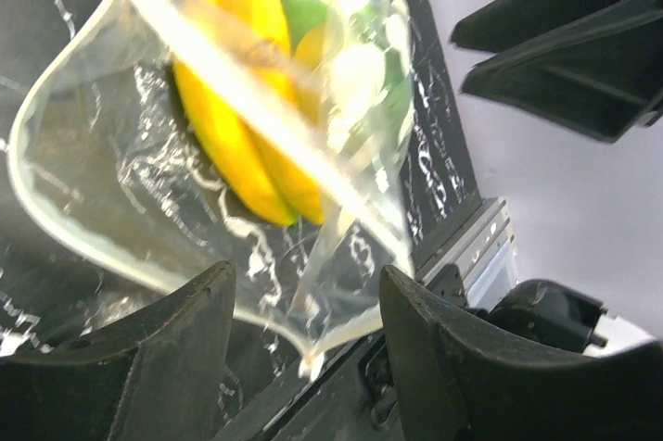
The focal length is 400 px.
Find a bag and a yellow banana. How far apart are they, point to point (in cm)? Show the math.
Bag: pixel (123, 192), depth ≈ 21.5 cm
Yellow banana: pixel (222, 132), depth ≈ 23.0 cm
Offset across the image ≈ 6.1 cm
Depth offset = 23.0 - 21.5 = 1.5 cm
Straight-line distance = √(offset across the image² + depth offset²) = √(6.1² + 1.5²) = 6.3 cm
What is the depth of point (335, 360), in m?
0.328
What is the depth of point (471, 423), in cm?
6.5
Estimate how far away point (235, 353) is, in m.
0.257
